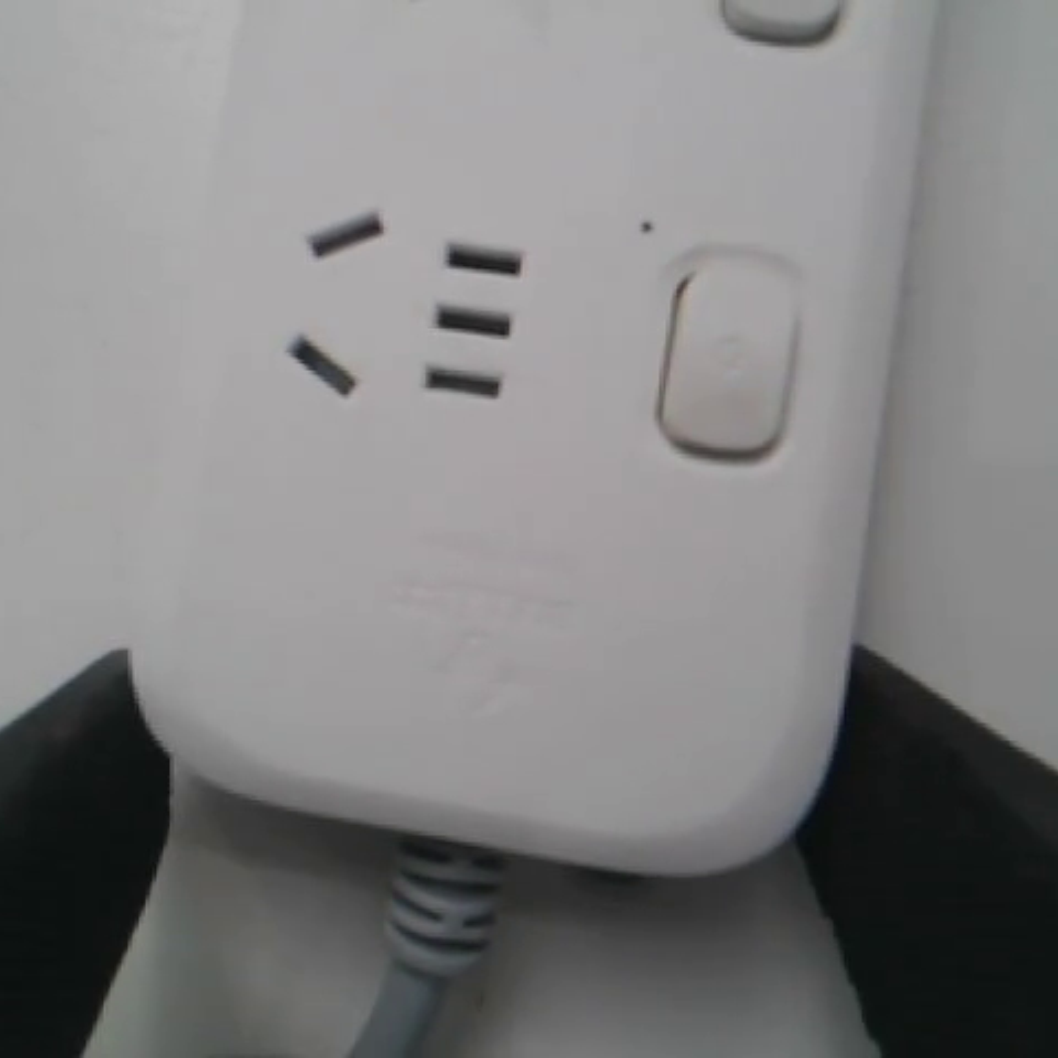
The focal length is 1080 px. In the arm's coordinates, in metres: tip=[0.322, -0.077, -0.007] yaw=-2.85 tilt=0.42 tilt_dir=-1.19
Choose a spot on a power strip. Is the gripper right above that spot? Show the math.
Power strip: at (503, 554)
Spot straight below the gripper: (492, 769)
Gap right in the picture ~ 0.001 m
Gap up in the picture ~ 0.024 m
Picture right, in the arm's axes = (cos(yaw), sin(yaw)) = (cos(-2.85), sin(-2.85)) = (-0.958, -0.287)
Picture up, in the arm's axes = (-sin(yaw), cos(yaw)) = (0.287, -0.958)
Move = gap right * picture right + gap up * picture up = 0.001 * (-0.958, -0.287) + 0.024 * (0.287, -0.958) = (0.006, -0.023) m
New position = tip + move = (0.322, -0.077) + (0.006, -0.023) = (0.328, -0.100) m
Length of the move = sqrt(0.006**2 + (-0.023)**2) = 0.024 m
Lined up (within 0.02 m)? 0.024 >= 0.02, so no
